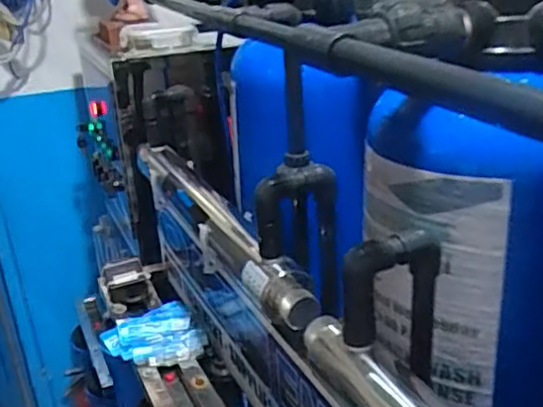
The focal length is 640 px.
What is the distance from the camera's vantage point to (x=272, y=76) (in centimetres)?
86.5

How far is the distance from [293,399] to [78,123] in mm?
974

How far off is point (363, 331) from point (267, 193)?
0.182m

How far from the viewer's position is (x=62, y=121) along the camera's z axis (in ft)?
4.947

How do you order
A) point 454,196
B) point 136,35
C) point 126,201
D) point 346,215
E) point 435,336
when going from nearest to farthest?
1. point 454,196
2. point 435,336
3. point 346,215
4. point 136,35
5. point 126,201

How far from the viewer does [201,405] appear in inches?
33.40

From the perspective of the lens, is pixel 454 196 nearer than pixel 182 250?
Yes

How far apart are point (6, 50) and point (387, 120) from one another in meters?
1.151

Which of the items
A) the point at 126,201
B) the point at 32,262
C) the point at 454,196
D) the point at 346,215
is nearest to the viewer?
the point at 454,196

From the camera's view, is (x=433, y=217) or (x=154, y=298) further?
(x=154, y=298)

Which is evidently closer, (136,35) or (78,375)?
(136,35)

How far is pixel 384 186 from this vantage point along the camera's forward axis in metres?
0.594

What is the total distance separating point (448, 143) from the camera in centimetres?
54.5

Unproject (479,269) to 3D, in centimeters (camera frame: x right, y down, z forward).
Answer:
(18.0, 5.8, 55.0)

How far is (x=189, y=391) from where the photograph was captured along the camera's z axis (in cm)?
86.8

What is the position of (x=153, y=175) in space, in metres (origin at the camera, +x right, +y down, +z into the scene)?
(-0.192, -0.045, 1.042)

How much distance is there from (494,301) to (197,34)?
803mm

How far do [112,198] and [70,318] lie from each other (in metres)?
0.436

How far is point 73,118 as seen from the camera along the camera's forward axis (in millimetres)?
1479

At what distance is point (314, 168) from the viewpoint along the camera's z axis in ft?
2.140

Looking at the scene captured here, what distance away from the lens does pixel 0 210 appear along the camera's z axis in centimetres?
165.3

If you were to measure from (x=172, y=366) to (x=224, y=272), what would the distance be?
16.8 cm

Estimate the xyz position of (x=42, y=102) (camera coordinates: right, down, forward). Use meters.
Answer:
(-0.538, -0.237, 1.514)
